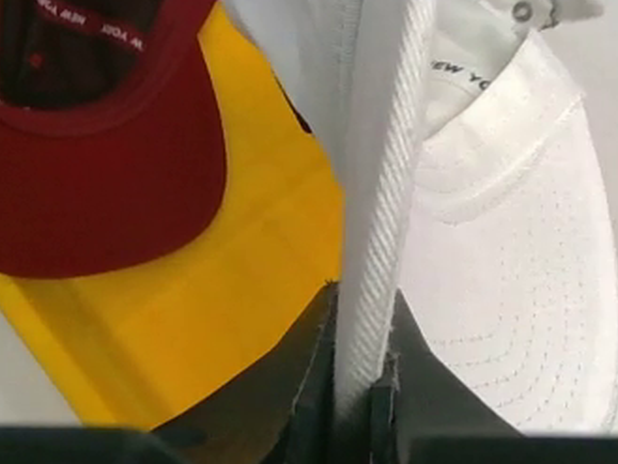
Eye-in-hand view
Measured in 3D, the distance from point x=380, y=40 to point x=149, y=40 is 36.9 centimetres.
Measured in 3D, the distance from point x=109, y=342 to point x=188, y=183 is 9.4 centimetres.
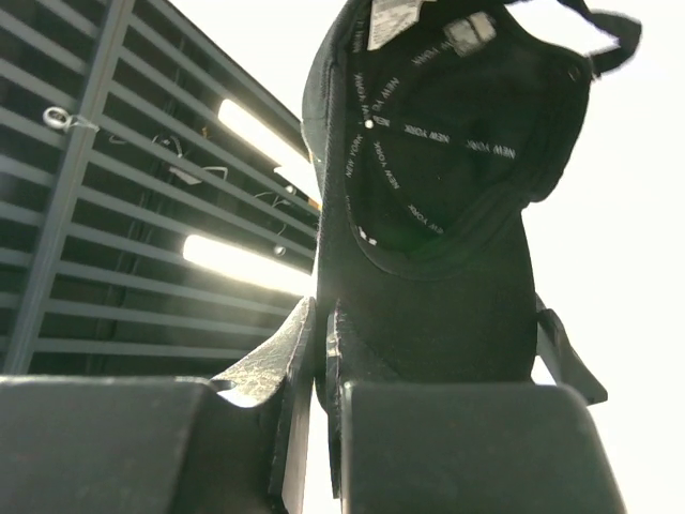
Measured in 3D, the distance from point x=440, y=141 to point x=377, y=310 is 11.2 centimetres.
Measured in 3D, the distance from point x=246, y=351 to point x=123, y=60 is 170.6 centimetres.
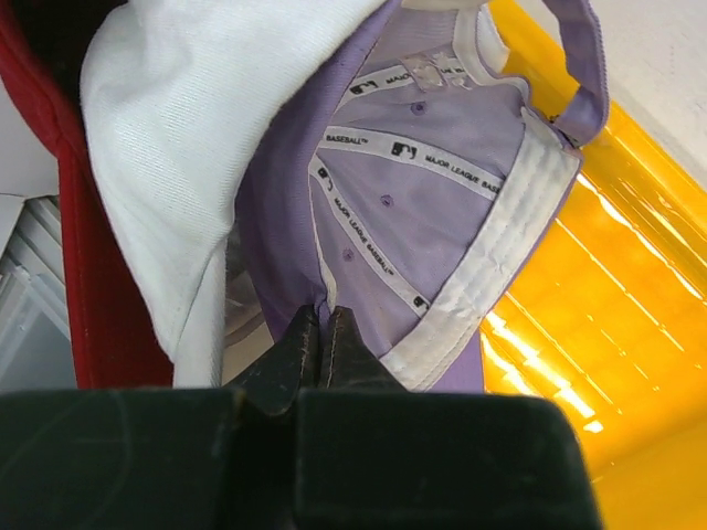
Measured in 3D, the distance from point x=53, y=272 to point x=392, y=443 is 45.2 centimetres.
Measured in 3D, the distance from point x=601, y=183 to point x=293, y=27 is 20.3 centimetres.
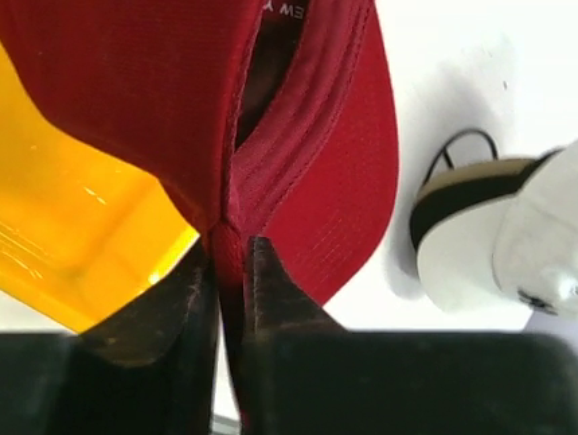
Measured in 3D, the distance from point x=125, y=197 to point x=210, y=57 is 29.4 centimetres.
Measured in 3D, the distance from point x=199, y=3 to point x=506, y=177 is 46.8 centimetres.
